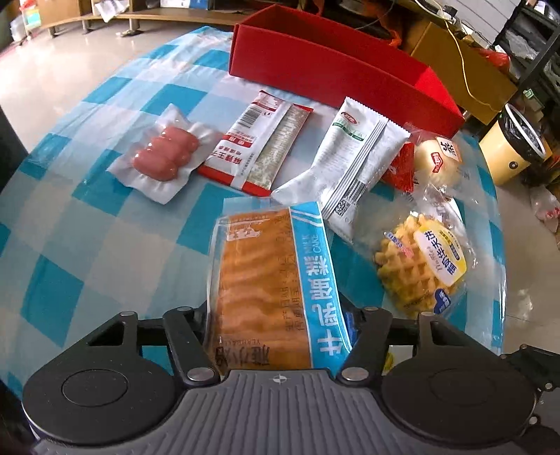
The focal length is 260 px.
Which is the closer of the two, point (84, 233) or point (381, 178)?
point (84, 233)

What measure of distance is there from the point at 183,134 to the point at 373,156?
0.164 m

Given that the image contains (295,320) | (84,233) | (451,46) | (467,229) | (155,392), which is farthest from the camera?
(451,46)

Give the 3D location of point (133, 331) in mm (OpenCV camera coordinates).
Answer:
(-50, 33, 76)

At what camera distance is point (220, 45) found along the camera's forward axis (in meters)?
0.307

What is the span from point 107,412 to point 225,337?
72 mm

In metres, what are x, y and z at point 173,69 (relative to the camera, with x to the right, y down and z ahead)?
(-0.132, -0.208, 0.259)

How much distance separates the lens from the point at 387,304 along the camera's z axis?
19.2 centimetres

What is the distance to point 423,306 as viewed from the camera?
0.512ft

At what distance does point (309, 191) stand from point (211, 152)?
0.296 ft

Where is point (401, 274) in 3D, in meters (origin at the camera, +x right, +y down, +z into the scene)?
(0.085, 0.027, 0.166)

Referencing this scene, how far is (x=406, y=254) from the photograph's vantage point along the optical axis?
163mm

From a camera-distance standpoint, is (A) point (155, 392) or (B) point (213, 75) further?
(B) point (213, 75)

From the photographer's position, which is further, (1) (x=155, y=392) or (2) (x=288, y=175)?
(2) (x=288, y=175)

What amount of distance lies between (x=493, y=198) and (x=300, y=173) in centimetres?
31.7

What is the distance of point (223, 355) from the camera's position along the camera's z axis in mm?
104

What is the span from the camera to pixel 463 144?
33.9 centimetres

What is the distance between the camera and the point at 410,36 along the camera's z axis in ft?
2.133

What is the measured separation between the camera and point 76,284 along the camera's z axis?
0.147 meters

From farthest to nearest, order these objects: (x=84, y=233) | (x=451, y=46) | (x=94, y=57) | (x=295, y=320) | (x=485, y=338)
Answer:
(x=94, y=57)
(x=451, y=46)
(x=485, y=338)
(x=84, y=233)
(x=295, y=320)

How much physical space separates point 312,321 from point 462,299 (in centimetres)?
19.9

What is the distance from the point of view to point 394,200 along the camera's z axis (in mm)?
237

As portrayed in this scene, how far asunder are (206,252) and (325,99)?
8.59 inches
